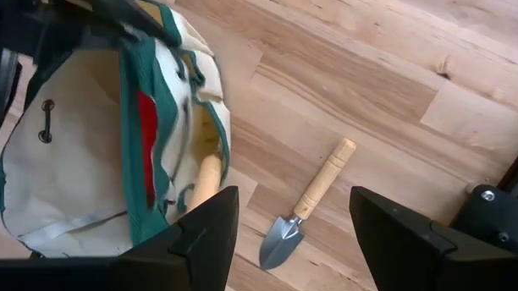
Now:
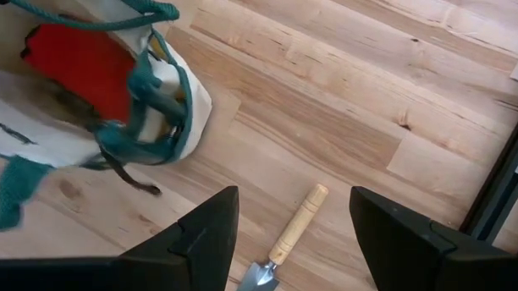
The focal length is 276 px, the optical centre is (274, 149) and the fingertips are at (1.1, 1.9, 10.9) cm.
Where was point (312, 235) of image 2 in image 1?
[337, 191]
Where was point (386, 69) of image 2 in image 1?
[426, 10]
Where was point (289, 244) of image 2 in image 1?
[314, 200]
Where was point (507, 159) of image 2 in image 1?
out of view
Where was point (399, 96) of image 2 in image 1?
[439, 40]
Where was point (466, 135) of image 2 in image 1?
[516, 83]
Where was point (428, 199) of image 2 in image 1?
[465, 154]
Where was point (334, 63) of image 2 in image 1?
[366, 6]
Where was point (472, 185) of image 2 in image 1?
[517, 139]
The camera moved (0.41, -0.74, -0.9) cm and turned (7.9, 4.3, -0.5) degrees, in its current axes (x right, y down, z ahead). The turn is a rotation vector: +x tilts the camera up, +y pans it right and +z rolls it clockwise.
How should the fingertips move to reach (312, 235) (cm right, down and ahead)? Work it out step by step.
In image 1: (337, 191)
Lens distortion: small
With the camera's turn undone = (337, 191) rotated by (-7.9, -4.3, 0.5) degrees = (317, 231)
Parallax in x = 317 - 312 = 5 px, too small to triangulate
Depth ~ 28.3 cm
Right of the camera = (x - centre x) * depth / focal length = (312 - 274) * 28.3 / 276 = 3.9 cm
Down from the camera = (y - centre y) * depth / focal length = (235 - 149) * 28.3 / 276 = 8.8 cm
From the fingertips = (right, down, depth) - fingertips = (3.9, 8.8, 28.3) - (1.1, 1.9, 10.9) = (2.8, 6.9, 17.4) cm
If I closed now, would that point be between the fingertips? no
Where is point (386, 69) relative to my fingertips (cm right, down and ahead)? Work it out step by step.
In image 1: (426, 10)
Lens distortion: small
With the camera's turn undone = (426, 10) rotated by (-7.9, -4.3, 0.5) degrees = (394, 60)
Parallax in y = 60 - 69 = -9 px, too small to triangulate
Depth ~ 27.7 cm
Right of the camera = (x - centre x) * depth / focal length = (386 - 274) * 27.7 / 276 = 11.2 cm
Down from the camera = (y - centre y) * depth / focal length = (69 - 149) * 27.7 / 276 = -8.0 cm
From the fingertips = (right, down, depth) - fingertips = (11.2, -8.0, 27.7) - (1.1, 1.9, 10.9) = (10.1, -9.9, 16.8) cm
If I closed now, would that point be between the fingertips? no
